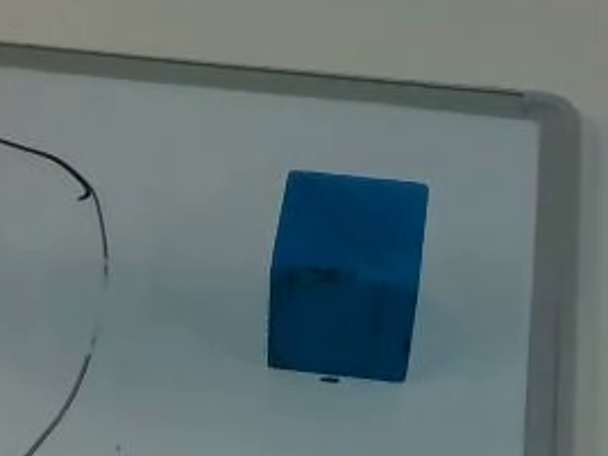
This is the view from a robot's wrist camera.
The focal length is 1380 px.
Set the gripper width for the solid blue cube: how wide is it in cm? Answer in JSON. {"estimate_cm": 4.8}
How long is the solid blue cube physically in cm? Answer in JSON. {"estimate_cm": 7.1}
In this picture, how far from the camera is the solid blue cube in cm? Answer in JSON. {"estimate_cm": 44.5}
